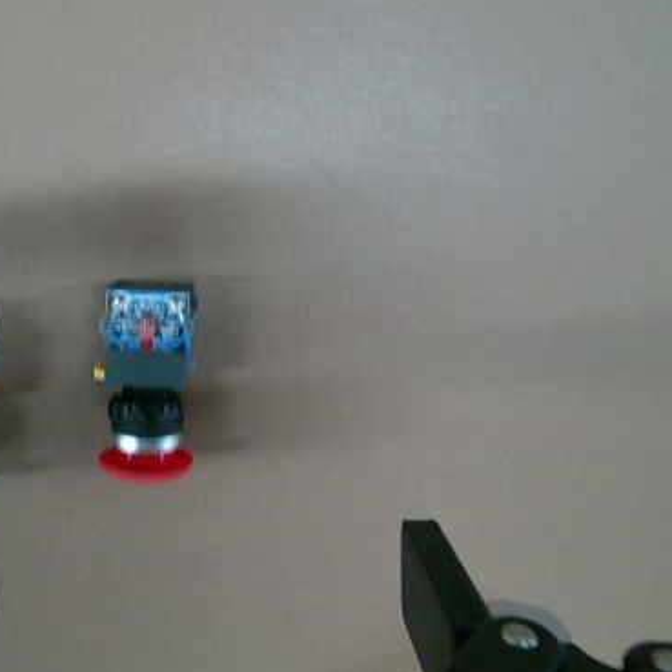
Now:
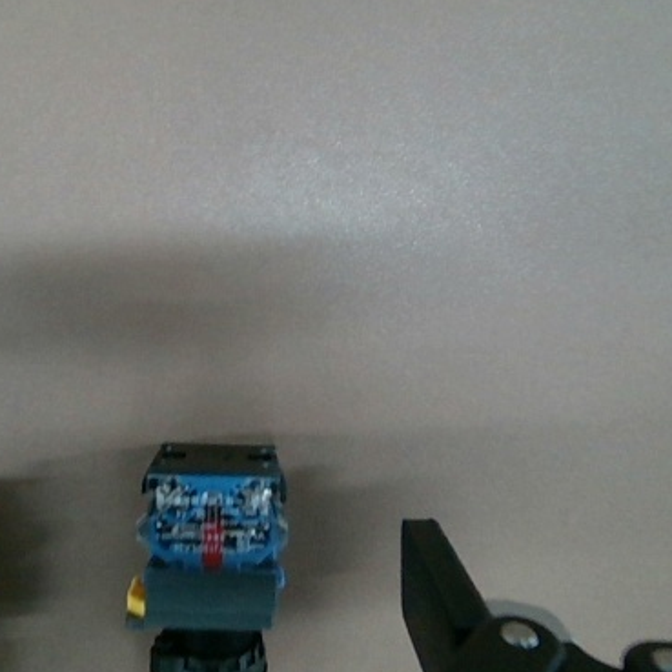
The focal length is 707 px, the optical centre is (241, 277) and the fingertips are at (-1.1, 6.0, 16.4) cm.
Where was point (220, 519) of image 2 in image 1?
[151, 318]
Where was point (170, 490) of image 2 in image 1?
[120, 300]
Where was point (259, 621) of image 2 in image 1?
[174, 381]
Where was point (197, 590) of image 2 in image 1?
[137, 364]
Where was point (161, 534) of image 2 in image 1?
[115, 328]
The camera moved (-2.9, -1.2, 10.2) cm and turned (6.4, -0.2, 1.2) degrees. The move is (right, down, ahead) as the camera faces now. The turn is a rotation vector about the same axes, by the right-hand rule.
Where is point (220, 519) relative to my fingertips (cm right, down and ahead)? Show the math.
Match in image 1: (151, 318)
Lens distortion: small
Corrected for the turn = (151, 318) rotated by (-6.4, 0.2, -1.2) degrees = (154, 400)
Disparity in y = 400 - 519 = -119 px
Pixels from centre = 400 - 277 = 123 px
Depth = (focal length × move down - pixels from centre × move ahead) / disparity = (707 × (-1.2) - 123 × 10.2) / (-119) = (-848.4 - 1254.6) / (-119) = -2103 / (-119) = 17.7 cm
Right of the camera = (x - centre x) × depth / focal length = (220 - 241) × 17.7 / 707 = -0.5 cm
Down from the camera = (y - centre y) × depth / focal length = (519 - 277) × 17.7 / 707 = 6.1 cm
From the fingertips = (right, down, depth) - fingertips = (-0.5, 6.1, 17.7) - (-1.1, 6.0, 16.4) = (0.6, 0.1, 1.3) cm
Would the fingertips close on that exact spot? maybe
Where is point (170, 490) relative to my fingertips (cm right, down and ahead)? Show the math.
Match in image 1: (120, 300)
Lens distortion: small
Corrected for the turn = (120, 300) rotated by (-6.4, 0.2, -1.2) degrees = (123, 382)
Disparity in y = 382 - 490 = -108 px
Pixels from centre = 382 - 277 = 105 px
Depth = (focal length × move down - pixels from centre × move ahead) / disparity = (707 × (-1.2) - 105 × 10.2) / (-108) = (-848.4 - 1071) / (-108) = -1919.4 / (-108) = 17.8 cm
Right of the camera = (x - centre x) × depth / focal length = (170 - 241) × 17.8 / 707 = -1.8 cm
Down from the camera = (y - centre y) × depth / focal length = (490 - 277) × 17.8 / 707 = 5.4 cm
From the fingertips = (right, down, depth) - fingertips = (-1.8, 5.4, 17.8) - (-1.1, 6.0, 16.4) = (-0.7, -0.6, 1.4) cm
Would the fingertips close on that exact spot? maybe
